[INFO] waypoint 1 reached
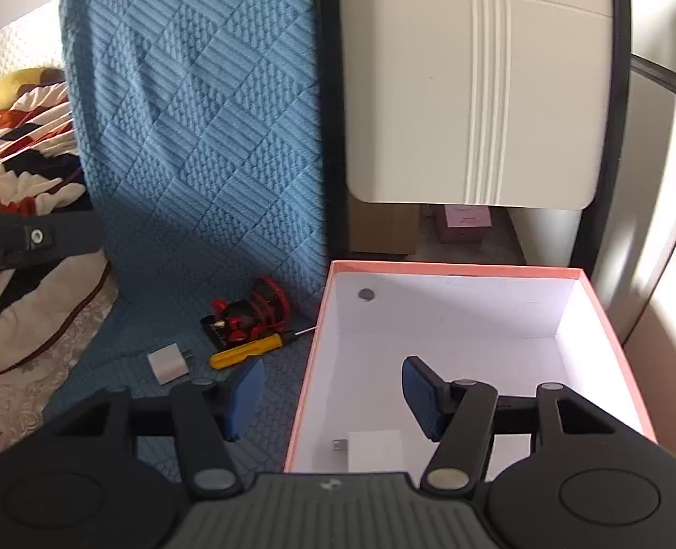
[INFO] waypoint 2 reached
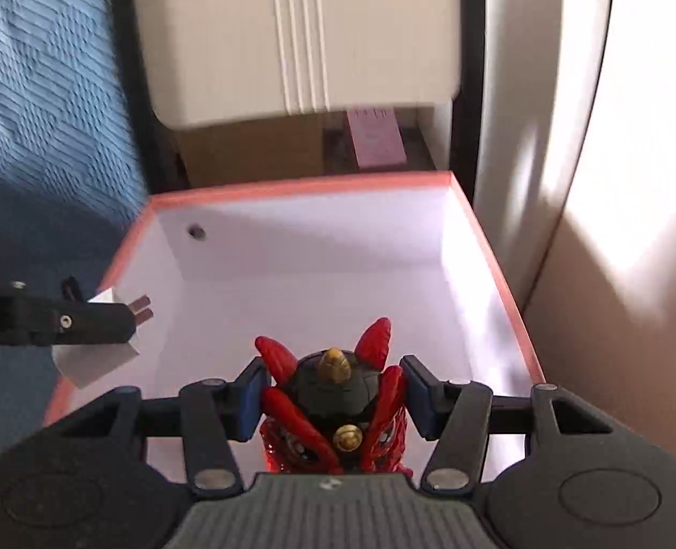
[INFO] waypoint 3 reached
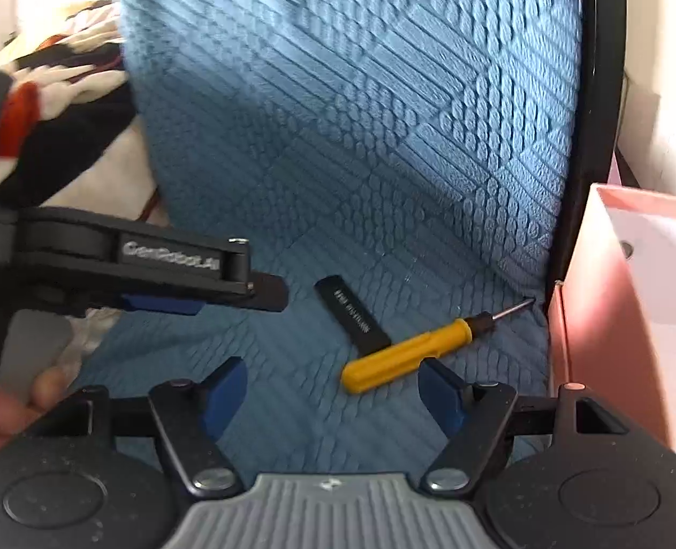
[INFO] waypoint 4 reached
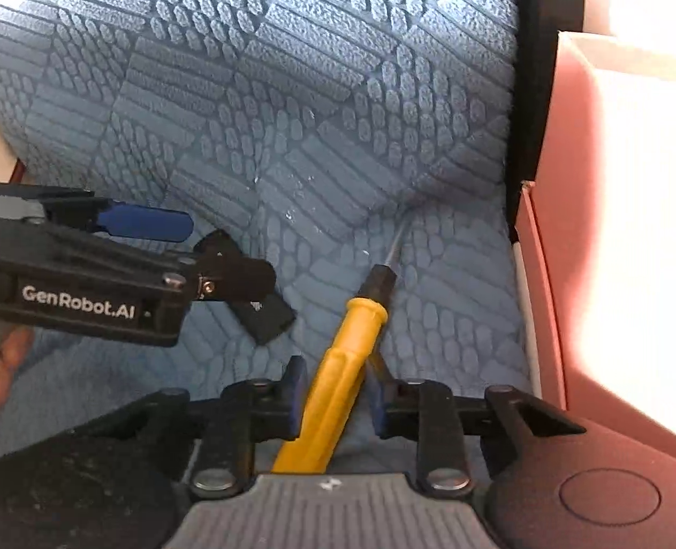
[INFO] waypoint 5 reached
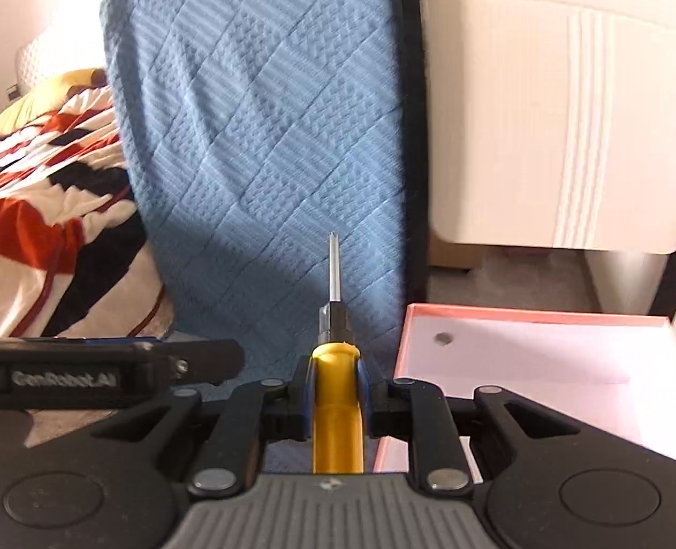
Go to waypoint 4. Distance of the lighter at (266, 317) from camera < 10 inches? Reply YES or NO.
YES
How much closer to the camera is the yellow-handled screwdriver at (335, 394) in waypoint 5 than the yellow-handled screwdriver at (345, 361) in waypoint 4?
0.8 inches
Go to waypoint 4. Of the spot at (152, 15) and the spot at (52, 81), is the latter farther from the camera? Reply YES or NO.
YES
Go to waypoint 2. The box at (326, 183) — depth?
14.5 inches
